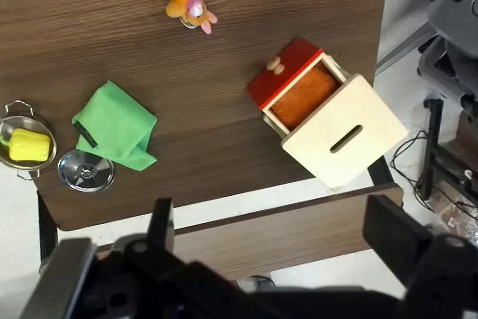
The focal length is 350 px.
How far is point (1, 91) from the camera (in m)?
0.539
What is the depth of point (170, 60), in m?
0.546
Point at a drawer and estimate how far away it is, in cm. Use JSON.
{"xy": [293, 71], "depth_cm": 50.3}
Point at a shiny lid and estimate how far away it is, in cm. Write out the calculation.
Position in the image: (87, 171)
Edges: (58, 164), (112, 181)
Span in pixels = √((112 - 58)² + (181 - 164)²) = 57 px
Physical span ≈ 9.7 cm
Distance from the camera = focal length · physical span / span in pixels = 350 · 9.7 / 57 = 59.6 cm
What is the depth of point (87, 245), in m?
0.113
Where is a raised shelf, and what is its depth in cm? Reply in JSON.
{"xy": [263, 242], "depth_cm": 72.1}
